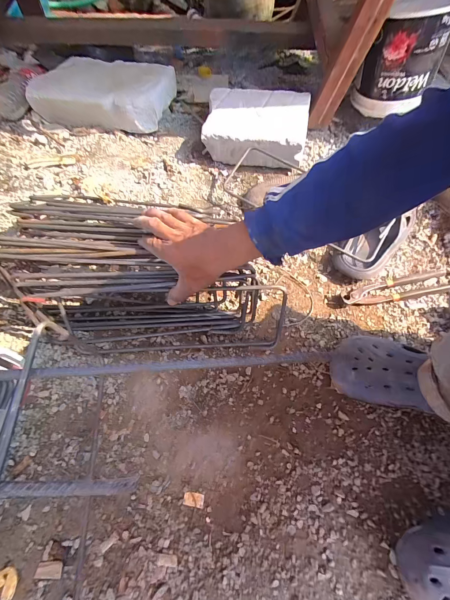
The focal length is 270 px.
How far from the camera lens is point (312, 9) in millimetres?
725

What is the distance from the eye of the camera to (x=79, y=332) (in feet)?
1.604

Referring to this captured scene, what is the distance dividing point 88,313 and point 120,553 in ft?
1.176

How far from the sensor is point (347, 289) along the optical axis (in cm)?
54.1

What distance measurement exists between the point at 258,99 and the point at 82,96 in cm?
44.0

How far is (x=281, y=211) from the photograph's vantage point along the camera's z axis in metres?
0.308

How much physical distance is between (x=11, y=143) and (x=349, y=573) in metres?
1.072

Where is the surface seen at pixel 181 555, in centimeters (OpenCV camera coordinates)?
(-5.6, 33.1, 35.4)

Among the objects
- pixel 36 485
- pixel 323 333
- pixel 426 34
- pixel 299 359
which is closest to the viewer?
pixel 36 485

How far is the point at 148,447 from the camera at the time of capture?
41.3 centimetres

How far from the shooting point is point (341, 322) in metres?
0.508

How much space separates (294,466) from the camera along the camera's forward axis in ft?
1.319

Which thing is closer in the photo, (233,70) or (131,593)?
(131,593)

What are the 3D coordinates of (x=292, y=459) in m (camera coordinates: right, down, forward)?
(0.100, 0.237, 0.406)

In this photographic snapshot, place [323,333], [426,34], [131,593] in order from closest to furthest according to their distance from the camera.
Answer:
[131,593]
[323,333]
[426,34]

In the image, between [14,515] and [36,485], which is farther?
[14,515]

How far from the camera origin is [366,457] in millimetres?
408

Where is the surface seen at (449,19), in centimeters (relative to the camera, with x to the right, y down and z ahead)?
(45.0, -56.3, 54.8)

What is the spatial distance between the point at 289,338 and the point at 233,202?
0.343 meters

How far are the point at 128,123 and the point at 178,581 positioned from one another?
2.918ft

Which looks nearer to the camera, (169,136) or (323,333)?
(323,333)

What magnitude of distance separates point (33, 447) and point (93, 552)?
16.6 centimetres

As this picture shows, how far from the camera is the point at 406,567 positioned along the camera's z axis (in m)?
0.320
